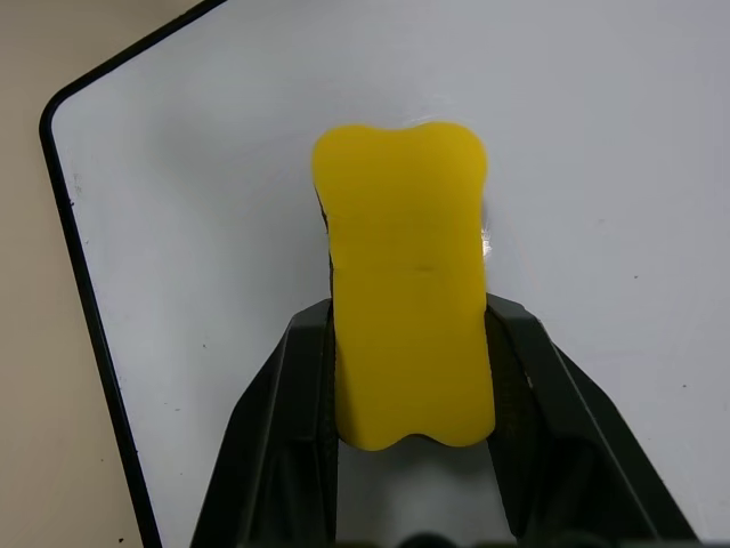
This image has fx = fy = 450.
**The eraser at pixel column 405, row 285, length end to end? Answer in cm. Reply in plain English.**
The object referred to as the eraser at pixel column 405, row 285 is roughly 5.9 cm long.

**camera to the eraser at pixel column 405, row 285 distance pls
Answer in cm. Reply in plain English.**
From where the picture was taken, the eraser at pixel column 405, row 285 is about 8.5 cm away.

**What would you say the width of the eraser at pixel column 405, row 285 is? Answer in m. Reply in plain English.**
The span of the eraser at pixel column 405, row 285 from edge to edge is 0.029 m.

